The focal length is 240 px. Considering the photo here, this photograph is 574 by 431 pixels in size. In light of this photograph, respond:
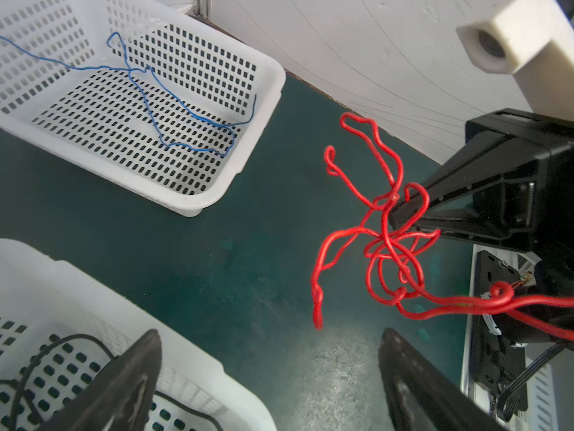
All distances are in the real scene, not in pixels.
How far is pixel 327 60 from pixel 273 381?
567 millimetres

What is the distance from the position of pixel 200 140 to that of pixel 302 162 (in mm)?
172

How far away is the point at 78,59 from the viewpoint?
1.135 feet

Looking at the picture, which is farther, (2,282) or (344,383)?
(344,383)

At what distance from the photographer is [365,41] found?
478 mm

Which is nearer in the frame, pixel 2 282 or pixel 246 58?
pixel 2 282

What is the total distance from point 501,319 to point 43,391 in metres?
0.53

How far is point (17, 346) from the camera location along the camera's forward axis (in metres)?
0.20

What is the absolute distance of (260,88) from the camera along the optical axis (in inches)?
14.29

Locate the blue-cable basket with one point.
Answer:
(275, 85)

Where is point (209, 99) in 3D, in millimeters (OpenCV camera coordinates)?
(-134, -185, 397)

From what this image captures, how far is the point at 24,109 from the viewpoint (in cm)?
29.8

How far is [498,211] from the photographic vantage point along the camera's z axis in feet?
0.54

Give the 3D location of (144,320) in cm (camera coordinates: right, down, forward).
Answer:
(-10.1, 6.9, 16.5)

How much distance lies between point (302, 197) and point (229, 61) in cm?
22.3

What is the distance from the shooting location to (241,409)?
16.3 centimetres

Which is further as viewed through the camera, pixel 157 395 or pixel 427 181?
pixel 157 395

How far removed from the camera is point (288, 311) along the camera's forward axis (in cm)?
30.3

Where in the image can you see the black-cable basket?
[78,268]
